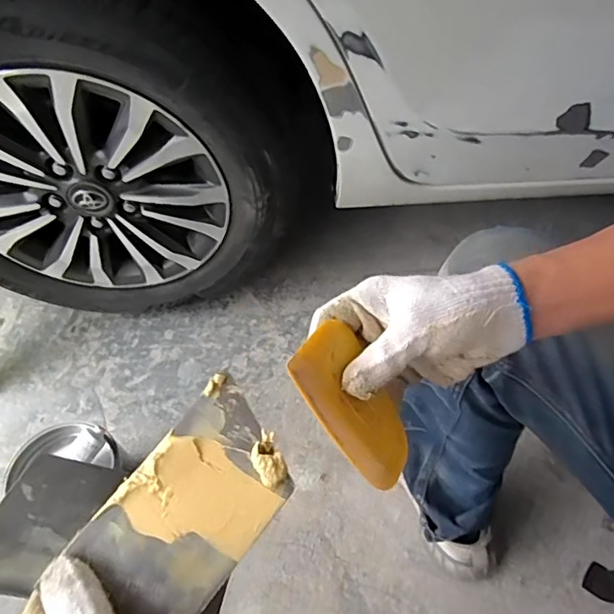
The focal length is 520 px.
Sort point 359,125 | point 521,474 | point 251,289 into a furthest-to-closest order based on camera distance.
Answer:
point 251,289 → point 521,474 → point 359,125

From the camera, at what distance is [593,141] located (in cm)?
68.0

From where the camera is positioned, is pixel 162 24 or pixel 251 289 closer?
pixel 162 24

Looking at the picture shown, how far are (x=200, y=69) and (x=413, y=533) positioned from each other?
0.692 metres

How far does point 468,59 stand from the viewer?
0.590 meters

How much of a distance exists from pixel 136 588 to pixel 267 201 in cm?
57.3

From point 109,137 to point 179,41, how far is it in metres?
0.176

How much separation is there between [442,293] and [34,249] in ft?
2.488

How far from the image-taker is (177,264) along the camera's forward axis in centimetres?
88.0

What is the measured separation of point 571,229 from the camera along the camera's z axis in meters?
1.095

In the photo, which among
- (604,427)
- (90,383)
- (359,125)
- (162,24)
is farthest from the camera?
(90,383)

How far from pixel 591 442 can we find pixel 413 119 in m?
0.411

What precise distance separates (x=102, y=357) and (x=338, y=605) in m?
0.576

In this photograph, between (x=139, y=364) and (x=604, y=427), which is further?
(x=139, y=364)

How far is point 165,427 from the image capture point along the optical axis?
879 mm

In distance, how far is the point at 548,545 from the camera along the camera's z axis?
29.14 inches

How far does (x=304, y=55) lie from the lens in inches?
21.89

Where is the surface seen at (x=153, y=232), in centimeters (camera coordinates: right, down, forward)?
(-24.3, -11.7, 81.9)

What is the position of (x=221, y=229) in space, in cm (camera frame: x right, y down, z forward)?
(-13.5, -12.2, 81.3)

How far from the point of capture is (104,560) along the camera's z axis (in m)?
0.270

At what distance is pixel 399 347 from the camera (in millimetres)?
315

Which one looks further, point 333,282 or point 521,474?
point 333,282

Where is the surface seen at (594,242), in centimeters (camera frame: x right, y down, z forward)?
(19.2, -4.3, 34.7)
